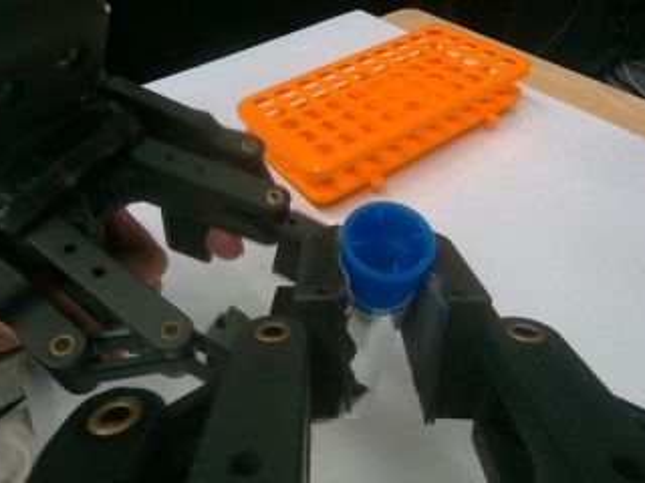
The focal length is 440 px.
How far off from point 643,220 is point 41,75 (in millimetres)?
366

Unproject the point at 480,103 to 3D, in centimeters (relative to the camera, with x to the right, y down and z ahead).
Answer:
(14.1, -12.3, 38.7)

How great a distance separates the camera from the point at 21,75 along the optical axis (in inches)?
4.80

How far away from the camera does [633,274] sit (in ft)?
0.921

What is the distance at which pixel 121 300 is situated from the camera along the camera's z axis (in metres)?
0.126

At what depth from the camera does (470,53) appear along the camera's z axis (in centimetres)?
40.2

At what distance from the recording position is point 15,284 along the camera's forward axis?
11.9 centimetres

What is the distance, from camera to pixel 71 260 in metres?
0.128

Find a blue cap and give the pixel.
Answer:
(388, 254)

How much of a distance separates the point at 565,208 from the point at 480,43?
7.47 inches

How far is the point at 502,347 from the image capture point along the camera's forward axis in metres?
0.065

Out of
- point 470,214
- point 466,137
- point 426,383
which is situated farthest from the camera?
point 466,137

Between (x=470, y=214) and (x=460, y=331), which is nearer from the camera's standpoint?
(x=460, y=331)

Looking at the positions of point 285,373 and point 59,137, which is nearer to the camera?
point 285,373

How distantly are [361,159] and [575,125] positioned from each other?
0.218m

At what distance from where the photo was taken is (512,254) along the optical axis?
30.0cm

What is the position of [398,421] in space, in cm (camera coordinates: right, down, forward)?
(4.0, 9.6, 23.2)

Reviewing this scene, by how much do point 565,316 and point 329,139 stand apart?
0.198m
